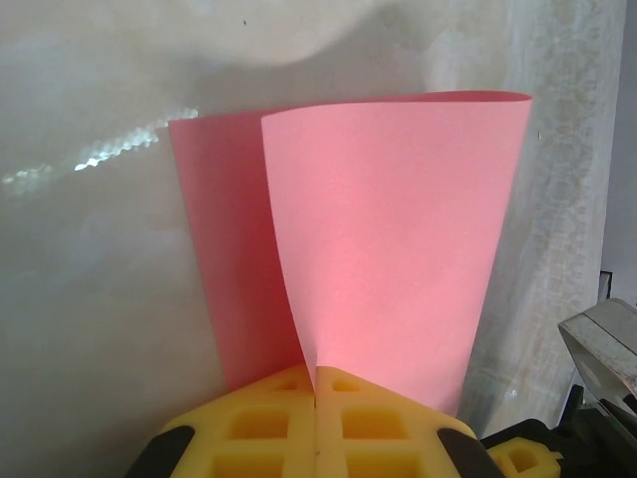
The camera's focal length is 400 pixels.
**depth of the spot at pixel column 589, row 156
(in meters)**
0.341 m

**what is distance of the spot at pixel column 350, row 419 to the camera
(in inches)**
2.8 in

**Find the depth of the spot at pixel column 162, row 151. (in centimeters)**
6.3 cm

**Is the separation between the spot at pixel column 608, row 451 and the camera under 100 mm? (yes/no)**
no

